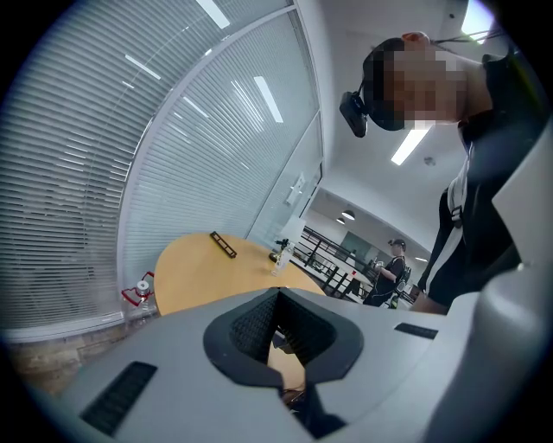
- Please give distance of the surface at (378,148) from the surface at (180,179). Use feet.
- 10.3 ft.
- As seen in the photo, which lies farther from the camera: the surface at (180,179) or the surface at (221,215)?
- The surface at (221,215).
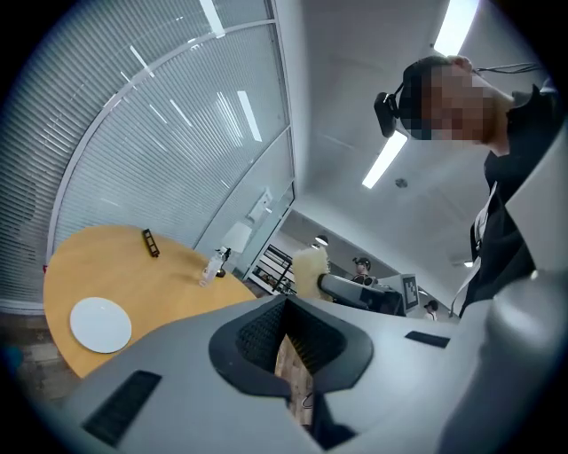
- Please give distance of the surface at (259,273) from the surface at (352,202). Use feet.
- 11.1 ft.
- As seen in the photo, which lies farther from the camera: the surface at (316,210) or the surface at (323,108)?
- The surface at (316,210).
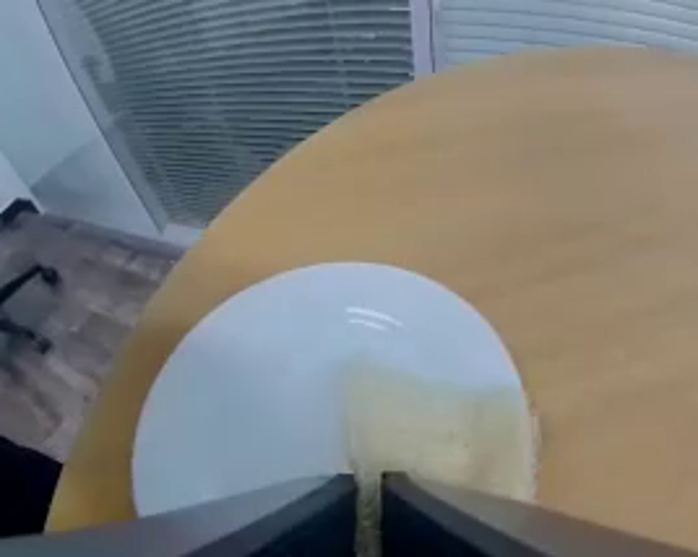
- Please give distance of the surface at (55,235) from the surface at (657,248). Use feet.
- 7.5 ft.
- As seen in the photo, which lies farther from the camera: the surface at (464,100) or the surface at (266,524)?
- The surface at (464,100).
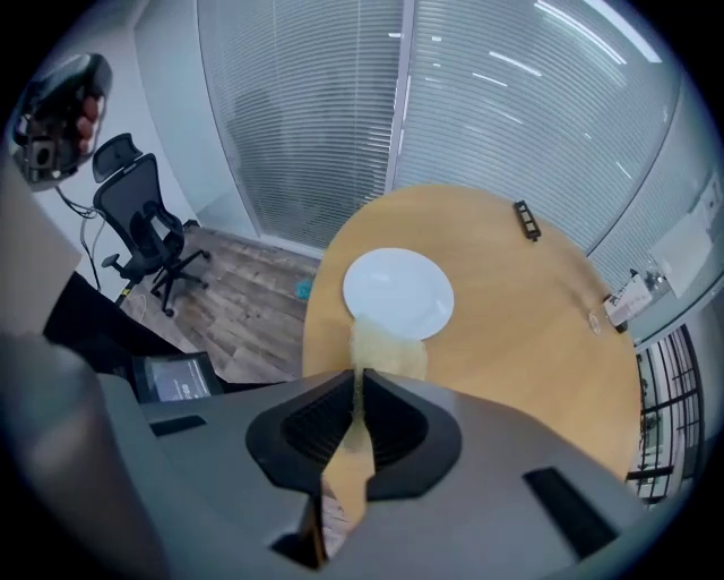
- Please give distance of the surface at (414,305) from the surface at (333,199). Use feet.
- 2.8 ft.
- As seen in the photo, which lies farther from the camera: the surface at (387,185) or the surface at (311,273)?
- The surface at (311,273).
